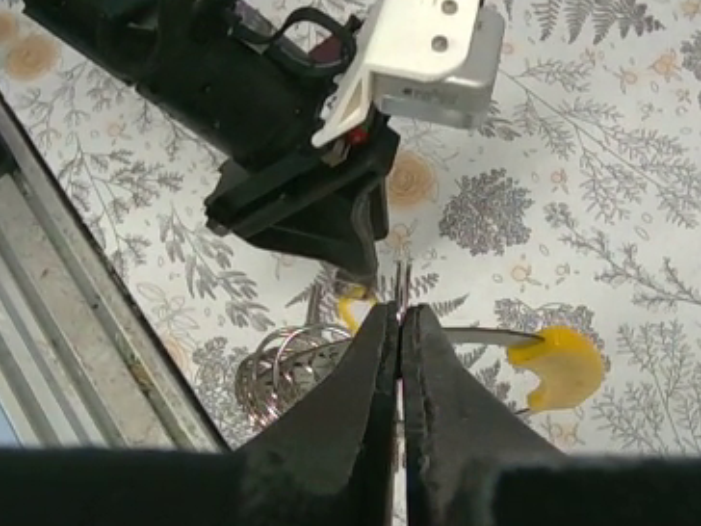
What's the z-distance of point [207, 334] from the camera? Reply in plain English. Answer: From the viewpoint of this photo, point [207, 334] is 0.465 m away.
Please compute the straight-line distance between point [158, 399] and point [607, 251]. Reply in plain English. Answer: Between point [158, 399] and point [607, 251], the distance is 0.284 m.
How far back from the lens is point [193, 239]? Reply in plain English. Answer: In camera coordinates, point [193, 239] has a depth of 0.489 m.
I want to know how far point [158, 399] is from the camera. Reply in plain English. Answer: In this image, the depth of point [158, 399] is roughly 0.452 m.
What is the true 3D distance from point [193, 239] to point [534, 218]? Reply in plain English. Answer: A straight line from point [193, 239] to point [534, 218] would be 0.217 m long.
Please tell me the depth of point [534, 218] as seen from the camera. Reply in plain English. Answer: Looking through the camera, point [534, 218] is about 0.471 m away.
